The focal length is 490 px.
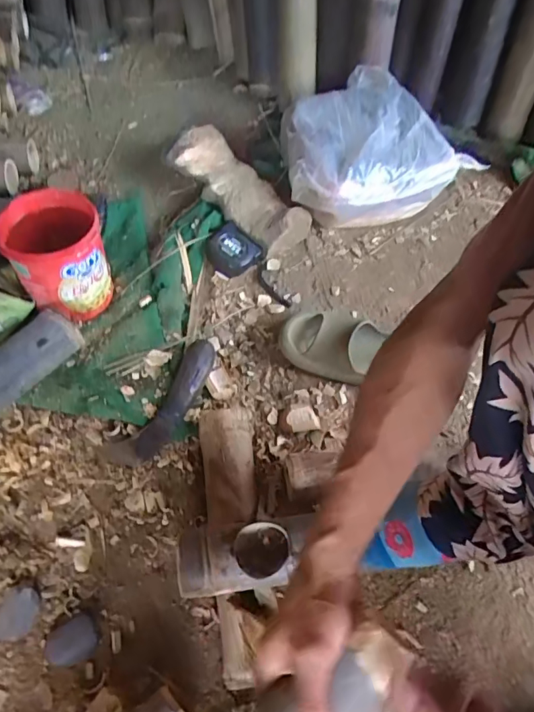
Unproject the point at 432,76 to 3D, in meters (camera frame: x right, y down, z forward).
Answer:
(0.369, -0.623, 1.082)

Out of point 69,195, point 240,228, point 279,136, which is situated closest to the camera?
point 69,195

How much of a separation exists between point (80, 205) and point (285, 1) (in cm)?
69.4

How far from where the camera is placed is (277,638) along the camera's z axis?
1.149ft

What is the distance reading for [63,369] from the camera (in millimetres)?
720

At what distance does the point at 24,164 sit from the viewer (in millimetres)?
884

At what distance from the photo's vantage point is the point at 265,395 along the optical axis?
0.739 m

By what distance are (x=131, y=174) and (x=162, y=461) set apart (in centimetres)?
61.2

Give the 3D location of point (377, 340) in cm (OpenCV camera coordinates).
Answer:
(17.1, -2.5, 75.8)

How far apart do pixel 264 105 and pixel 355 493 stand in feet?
3.199

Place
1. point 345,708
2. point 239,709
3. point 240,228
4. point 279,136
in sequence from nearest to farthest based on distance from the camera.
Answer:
point 345,708
point 239,709
point 240,228
point 279,136

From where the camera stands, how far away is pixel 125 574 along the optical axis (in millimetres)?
606

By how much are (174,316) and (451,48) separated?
86.7 centimetres

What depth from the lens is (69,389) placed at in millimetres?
698

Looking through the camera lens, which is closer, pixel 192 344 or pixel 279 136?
pixel 192 344

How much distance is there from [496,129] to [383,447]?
99.9cm

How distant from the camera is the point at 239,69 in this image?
3.874 feet

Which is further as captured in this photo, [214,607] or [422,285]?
[422,285]

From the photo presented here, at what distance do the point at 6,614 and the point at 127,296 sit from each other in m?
0.469

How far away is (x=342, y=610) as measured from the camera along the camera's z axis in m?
0.340

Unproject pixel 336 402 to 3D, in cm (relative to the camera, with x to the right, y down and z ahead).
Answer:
(10.4, 7.0, 74.3)

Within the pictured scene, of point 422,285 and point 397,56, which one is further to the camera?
point 397,56

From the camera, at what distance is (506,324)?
25.3 cm
